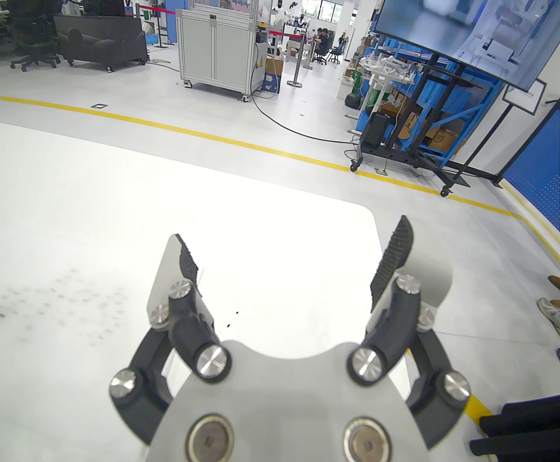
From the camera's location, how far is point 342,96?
4.255 meters

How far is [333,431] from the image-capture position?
43 millimetres

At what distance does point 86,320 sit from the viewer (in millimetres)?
207

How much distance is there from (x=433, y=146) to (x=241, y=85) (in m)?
2.619

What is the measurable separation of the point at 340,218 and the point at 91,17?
421.5 centimetres

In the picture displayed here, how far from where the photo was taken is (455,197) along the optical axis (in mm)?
2077

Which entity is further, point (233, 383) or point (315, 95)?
point (315, 95)

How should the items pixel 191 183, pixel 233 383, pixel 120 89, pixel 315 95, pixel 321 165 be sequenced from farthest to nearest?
pixel 315 95
pixel 120 89
pixel 321 165
pixel 191 183
pixel 233 383

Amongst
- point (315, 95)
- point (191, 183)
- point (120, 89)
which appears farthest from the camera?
point (315, 95)

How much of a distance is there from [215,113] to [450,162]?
292.9cm

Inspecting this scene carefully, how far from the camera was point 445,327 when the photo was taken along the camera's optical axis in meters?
1.048

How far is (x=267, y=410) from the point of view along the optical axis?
47mm

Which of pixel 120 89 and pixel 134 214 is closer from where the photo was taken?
pixel 134 214

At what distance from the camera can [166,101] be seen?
7.926 ft

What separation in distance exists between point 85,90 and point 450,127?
437.7 cm

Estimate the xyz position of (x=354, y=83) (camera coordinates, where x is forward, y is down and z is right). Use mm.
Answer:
(4248, -2820, 1416)

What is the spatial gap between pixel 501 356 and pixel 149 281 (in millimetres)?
1592

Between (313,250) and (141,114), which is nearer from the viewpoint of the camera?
(313,250)

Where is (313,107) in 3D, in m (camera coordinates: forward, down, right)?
(3.394, -1.840, 0.469)

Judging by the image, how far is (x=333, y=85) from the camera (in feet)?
15.914

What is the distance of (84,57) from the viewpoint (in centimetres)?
258.1

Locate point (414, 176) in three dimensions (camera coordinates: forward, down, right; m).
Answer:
(2.250, -0.466, 1.393)

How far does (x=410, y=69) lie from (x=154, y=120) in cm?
304.9
